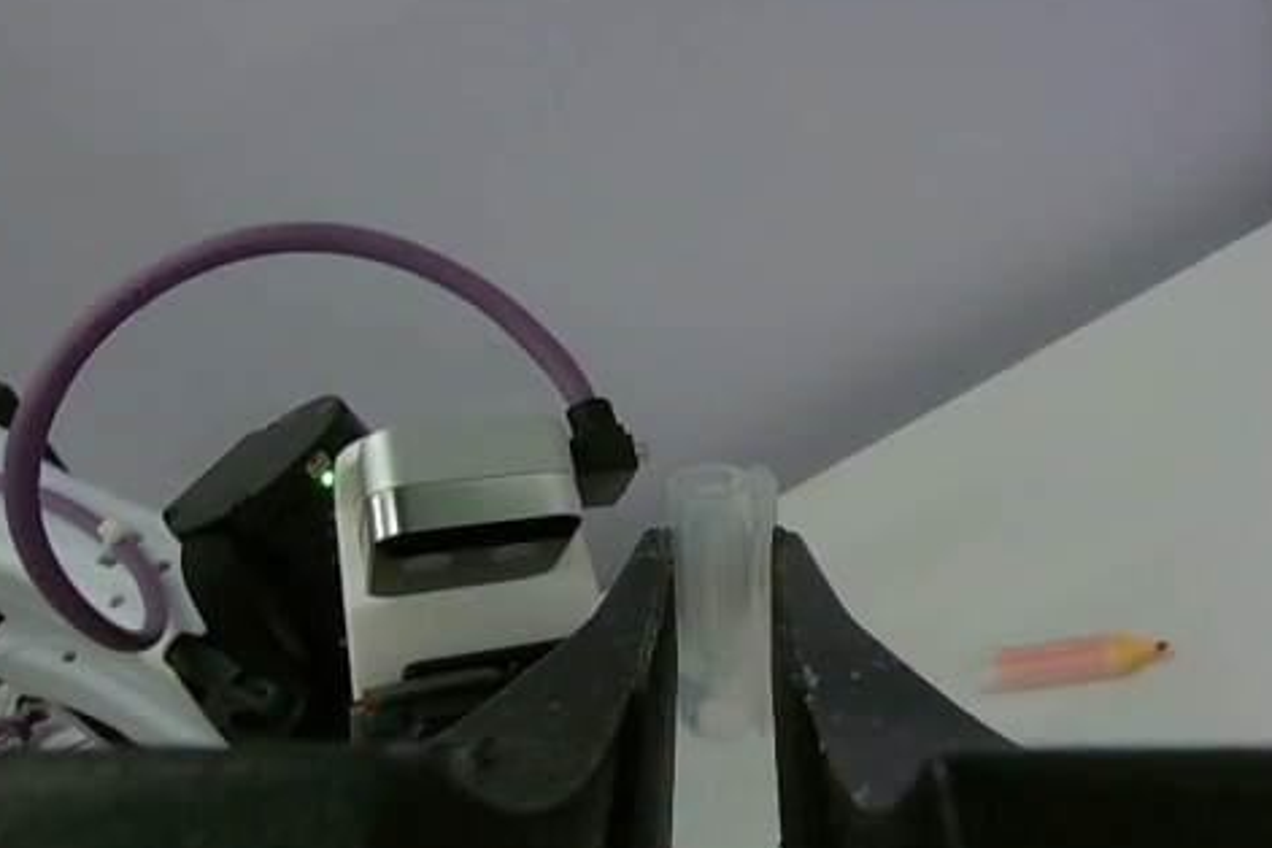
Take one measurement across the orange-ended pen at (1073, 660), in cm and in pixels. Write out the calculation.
True size ≈ 9.2 cm
Edges: (990, 672), (1169, 647)
Apparent size = √((1169 − 990)² + (672 − 647)²) = 181 px
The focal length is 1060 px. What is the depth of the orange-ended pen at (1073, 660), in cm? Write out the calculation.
Depth = focal length × true size ÷ apparent size = 1060 × 9.2 ÷ 181 = 53.9 cm
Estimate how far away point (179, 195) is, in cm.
63.2
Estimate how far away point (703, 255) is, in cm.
74.7
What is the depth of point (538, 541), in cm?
22.3
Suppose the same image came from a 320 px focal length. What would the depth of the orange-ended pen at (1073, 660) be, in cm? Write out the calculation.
Depth = focal length × true size ÷ apparent size = 320 × 9.2 ÷ 181 = 16.3 cm
